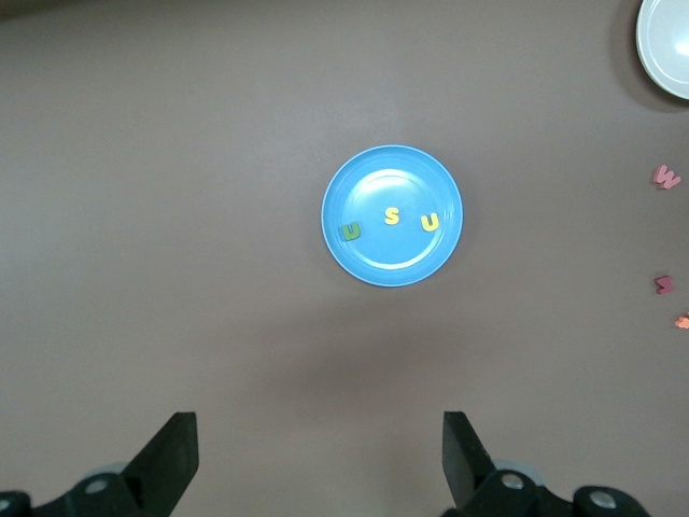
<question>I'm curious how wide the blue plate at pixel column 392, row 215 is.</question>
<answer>0.196 m</answer>
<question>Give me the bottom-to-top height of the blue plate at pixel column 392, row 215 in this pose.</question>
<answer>0.020 m</answer>
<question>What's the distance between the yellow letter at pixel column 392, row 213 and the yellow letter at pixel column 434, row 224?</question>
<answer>0.062 m</answer>
